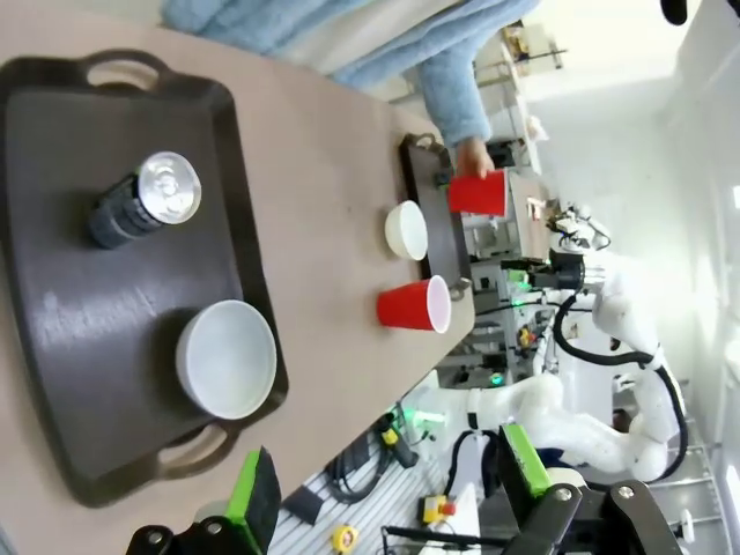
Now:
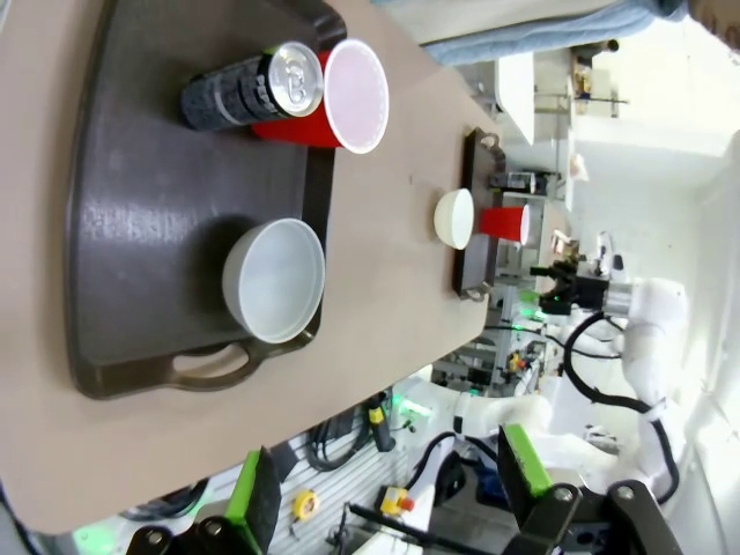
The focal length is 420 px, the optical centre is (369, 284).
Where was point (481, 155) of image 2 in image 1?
[420, 158]
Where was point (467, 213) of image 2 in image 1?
[418, 223]
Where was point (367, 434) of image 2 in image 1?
[387, 456]
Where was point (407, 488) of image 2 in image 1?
[446, 493]
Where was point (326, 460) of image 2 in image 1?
[352, 492]
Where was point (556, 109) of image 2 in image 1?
[499, 78]
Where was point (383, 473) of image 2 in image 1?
[417, 486]
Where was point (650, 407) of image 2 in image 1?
[652, 356]
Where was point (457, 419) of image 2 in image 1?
[471, 416]
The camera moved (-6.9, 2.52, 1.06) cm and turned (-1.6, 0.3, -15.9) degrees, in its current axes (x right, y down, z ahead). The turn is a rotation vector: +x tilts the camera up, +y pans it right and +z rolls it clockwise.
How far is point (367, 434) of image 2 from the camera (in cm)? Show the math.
Match in image 1: (387, 456)
Lens distortion: too large to triangulate
Depth by eye ≈ 97.1 cm
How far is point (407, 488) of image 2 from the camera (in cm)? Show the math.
Match in image 1: (446, 493)
Lens distortion: too large to triangulate
Depth by eye ≈ 115.8 cm
